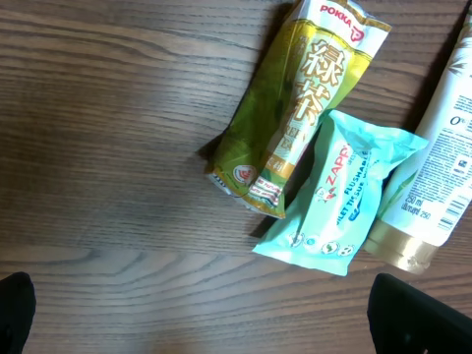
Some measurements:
L/R of the pale teal plastic packet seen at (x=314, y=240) w.r.t. gripper - right
left/right shift for the tube seen at (x=438, y=178) - 6.5 in right
claw tip to the green foil drink pouch seen at (x=328, y=39) distance - 6.0 in
axial distance tip to the pale teal plastic packet - 4.6 in
the tube seen at (x=438, y=178) forward offset from fingertips along the gripper's axis - 4.9 in
